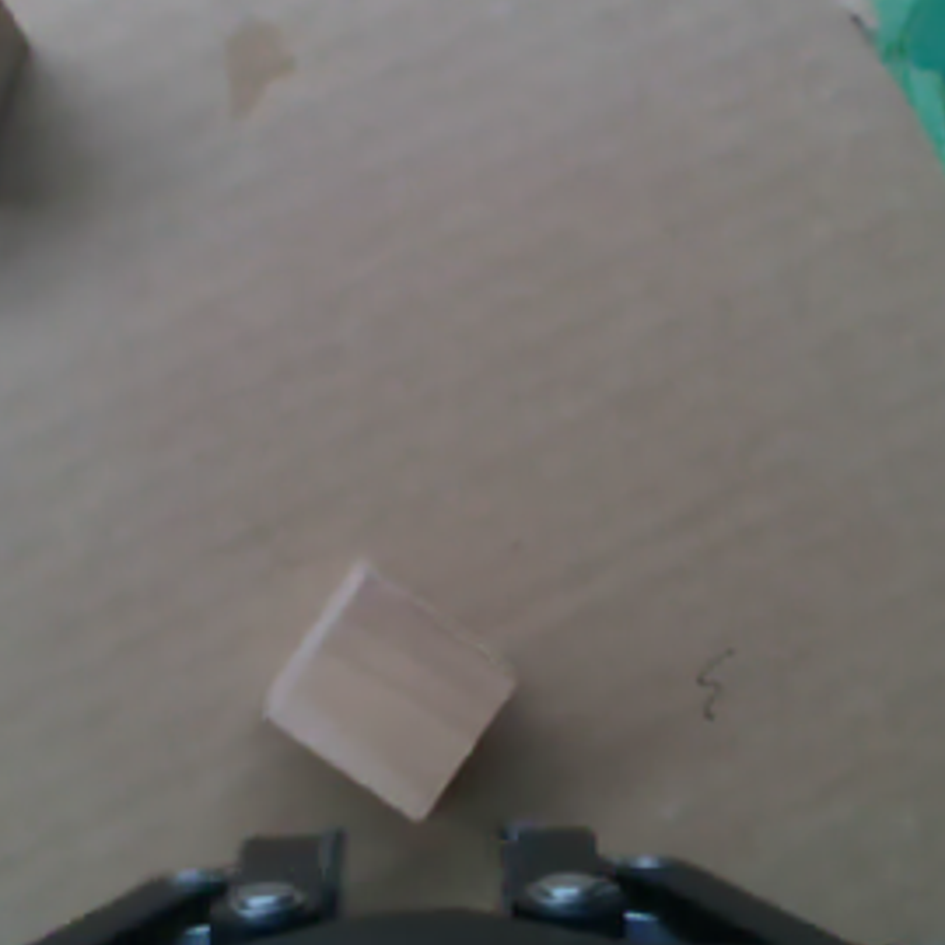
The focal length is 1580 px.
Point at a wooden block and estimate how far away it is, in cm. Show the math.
Pixel: (390, 691)
Endpoints: (310, 637), (472, 748)
Size in the image = √((472 - 310)² + (748 - 637)²) = 196 px
Actual size ≈ 3.1 cm
Depth = focal length × actual size / size in the image = 1580 × 3.1 / 196 = 25.0 cm
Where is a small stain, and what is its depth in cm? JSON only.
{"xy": [260, 61], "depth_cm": 27.6}
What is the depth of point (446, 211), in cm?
27.9
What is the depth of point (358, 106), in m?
0.278
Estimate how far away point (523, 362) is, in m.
0.280
